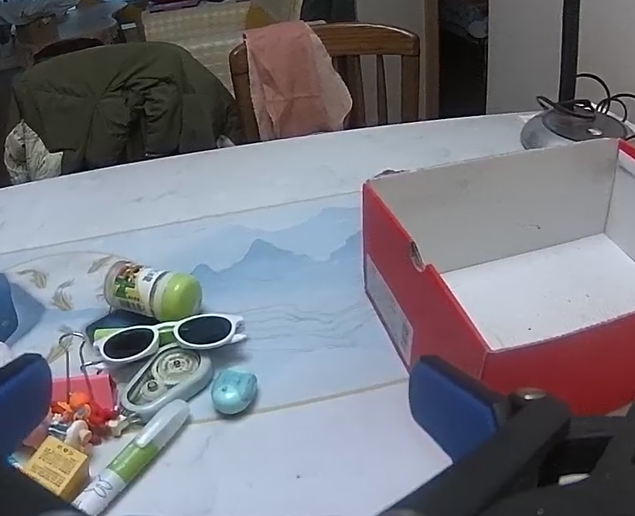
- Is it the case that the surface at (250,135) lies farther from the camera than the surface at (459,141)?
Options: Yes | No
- Yes
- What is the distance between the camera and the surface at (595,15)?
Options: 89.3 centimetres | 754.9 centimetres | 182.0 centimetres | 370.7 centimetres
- 89.3 centimetres
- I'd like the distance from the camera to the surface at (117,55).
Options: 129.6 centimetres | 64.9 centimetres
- 129.6 centimetres
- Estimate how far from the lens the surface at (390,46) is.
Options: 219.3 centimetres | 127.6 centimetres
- 127.6 centimetres
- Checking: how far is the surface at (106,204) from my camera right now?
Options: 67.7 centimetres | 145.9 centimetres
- 67.7 centimetres
